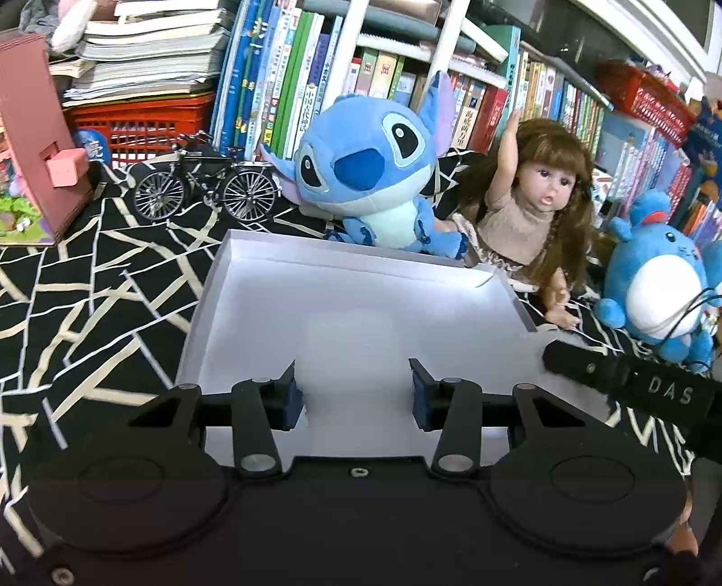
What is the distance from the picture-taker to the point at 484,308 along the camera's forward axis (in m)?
0.35

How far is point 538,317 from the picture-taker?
0.38 m

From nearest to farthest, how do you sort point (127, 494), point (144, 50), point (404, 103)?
point (127, 494) < point (144, 50) < point (404, 103)

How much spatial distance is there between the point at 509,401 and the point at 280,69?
396 mm

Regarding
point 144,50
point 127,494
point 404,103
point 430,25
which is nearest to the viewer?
point 127,494

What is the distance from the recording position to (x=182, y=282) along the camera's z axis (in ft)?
0.91

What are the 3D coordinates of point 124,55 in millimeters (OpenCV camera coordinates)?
(-270, -264, 245)

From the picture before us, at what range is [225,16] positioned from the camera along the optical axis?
0.874 feet

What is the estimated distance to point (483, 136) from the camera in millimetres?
395

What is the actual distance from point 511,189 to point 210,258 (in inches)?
13.71

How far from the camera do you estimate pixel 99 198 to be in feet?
1.11

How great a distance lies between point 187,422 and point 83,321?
23.2cm

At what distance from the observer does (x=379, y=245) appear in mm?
358

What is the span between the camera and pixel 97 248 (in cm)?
27.8

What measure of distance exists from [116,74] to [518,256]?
0.55m

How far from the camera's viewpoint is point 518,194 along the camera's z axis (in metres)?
0.36

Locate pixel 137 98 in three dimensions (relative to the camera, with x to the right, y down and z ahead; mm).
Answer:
(-254, -213, 279)

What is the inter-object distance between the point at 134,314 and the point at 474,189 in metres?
0.40

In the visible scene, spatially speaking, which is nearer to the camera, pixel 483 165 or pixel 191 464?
pixel 191 464

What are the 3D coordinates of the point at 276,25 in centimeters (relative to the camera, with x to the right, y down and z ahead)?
(-9.2, -29.0, 28.6)

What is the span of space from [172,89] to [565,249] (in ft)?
1.62

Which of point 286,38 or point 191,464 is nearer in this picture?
point 191,464
